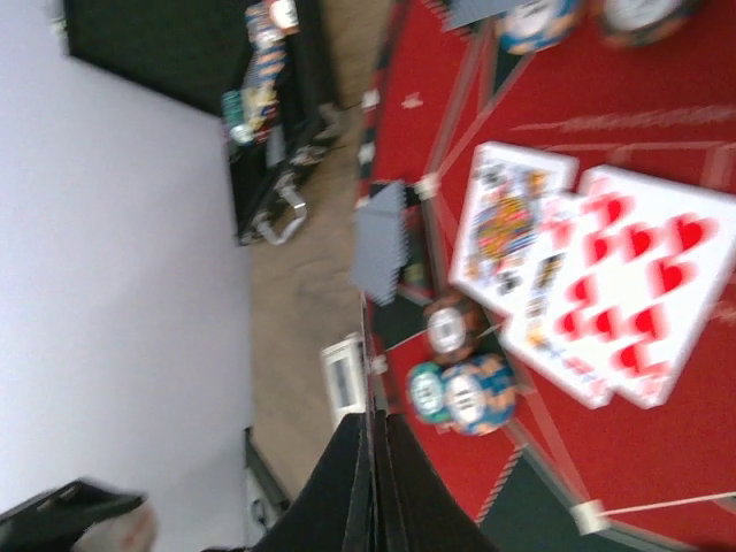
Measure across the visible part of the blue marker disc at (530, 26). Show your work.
True size ≈ 3.8 cm
Edge pixels: (499, 33), (579, 16)
Size in the image = √((579 - 499)² + (33 - 16)²) = 82 px
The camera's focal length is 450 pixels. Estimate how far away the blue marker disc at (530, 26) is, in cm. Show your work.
Depth = focal length × true size / size in the image = 450 × 3.8 / 82 = 20.9 cm
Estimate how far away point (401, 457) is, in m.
0.070
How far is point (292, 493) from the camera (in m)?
0.589
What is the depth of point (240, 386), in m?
0.791
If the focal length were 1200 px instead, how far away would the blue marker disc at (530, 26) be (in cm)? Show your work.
Depth = focal length × true size / size in the image = 1200 × 3.8 / 82 = 55.6 cm
